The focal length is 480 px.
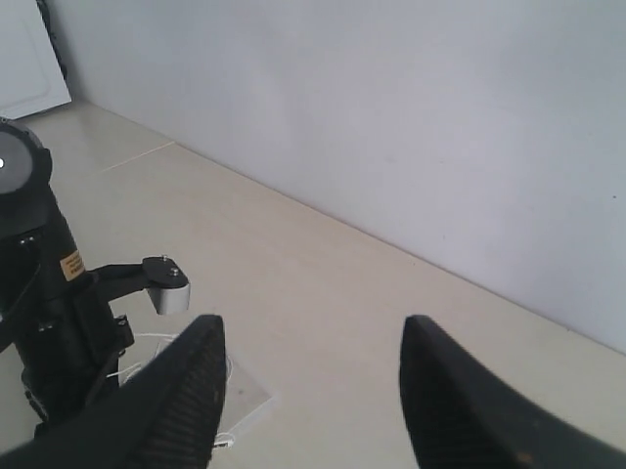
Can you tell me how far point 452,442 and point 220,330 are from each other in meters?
0.053

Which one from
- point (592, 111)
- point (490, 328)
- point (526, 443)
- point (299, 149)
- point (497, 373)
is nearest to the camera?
point (526, 443)

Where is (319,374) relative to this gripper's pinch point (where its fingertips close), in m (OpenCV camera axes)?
(0.008, 0.133, 0.383)

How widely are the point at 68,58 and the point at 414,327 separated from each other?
1321 millimetres

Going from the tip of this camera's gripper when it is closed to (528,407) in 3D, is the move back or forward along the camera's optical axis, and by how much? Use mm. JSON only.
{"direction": "back", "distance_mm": 43}

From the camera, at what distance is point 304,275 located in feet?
2.090

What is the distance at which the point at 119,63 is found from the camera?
1.013 m

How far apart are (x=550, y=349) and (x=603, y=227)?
149 millimetres

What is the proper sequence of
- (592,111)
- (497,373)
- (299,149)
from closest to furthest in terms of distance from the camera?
(592,111) < (497,373) < (299,149)

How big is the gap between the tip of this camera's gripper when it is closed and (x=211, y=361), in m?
0.027

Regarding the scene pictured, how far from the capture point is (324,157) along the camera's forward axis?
0.696m

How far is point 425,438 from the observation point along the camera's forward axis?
10.0 centimetres

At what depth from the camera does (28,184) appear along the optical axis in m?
0.311

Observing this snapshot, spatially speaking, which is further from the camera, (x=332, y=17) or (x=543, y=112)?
(x=332, y=17)

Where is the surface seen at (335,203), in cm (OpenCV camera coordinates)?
(3.5, -2.0, 73.0)

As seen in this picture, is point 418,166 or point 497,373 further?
point 418,166

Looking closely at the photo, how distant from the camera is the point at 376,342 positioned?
53.7 cm

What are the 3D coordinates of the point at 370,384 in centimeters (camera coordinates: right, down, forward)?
(5.9, 17.1, 49.2)

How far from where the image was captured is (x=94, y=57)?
108.9 centimetres

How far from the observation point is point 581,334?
53.6cm

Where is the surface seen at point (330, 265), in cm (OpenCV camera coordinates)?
(2.5, 6.6, 65.0)

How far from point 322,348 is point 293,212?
0.916 feet

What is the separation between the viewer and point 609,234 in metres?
0.458

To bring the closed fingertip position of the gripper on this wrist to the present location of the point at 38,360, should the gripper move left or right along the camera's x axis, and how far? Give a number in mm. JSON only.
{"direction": "left", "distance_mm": 187}

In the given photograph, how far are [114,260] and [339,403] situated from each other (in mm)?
387

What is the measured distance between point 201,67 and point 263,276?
1.271ft

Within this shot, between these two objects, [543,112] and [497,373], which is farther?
[497,373]
